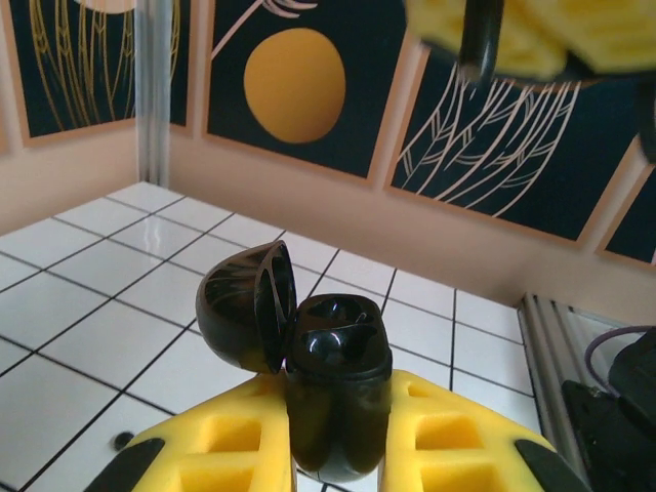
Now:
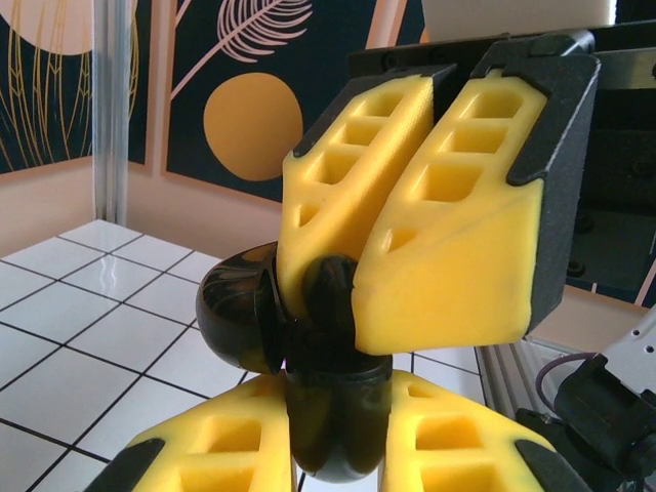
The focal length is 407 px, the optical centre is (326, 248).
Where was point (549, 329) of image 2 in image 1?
[601, 302]
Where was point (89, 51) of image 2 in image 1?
[131, 10]
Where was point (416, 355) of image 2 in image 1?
[456, 321]
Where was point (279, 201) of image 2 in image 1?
[322, 164]
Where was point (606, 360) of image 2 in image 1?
out of view
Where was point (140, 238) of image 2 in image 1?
[182, 200]
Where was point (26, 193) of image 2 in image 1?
[74, 153]
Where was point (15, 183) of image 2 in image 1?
[65, 143]
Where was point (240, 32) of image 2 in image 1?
out of view
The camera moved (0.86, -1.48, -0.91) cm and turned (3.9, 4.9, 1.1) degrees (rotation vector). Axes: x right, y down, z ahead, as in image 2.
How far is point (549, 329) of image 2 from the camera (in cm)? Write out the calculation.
In image 1: (601, 302)
Lens distortion: small
Without the rotation = (601, 302) rotated by (-3.9, -4.9, -1.1) degrees = (557, 322)
Parallax in x = 557 - 549 = 8 px, too small to triangulate
Depth by eye ≈ 70.2 cm
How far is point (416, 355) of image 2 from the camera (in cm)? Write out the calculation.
In image 1: (456, 321)
Lens distortion: small
Without the rotation = (456, 321) rotated by (-3.9, -4.9, -1.1) degrees = (422, 346)
Parallax in y = 346 - 355 = -9 px, too small to triangulate
Depth by eye ≈ 59.1 cm
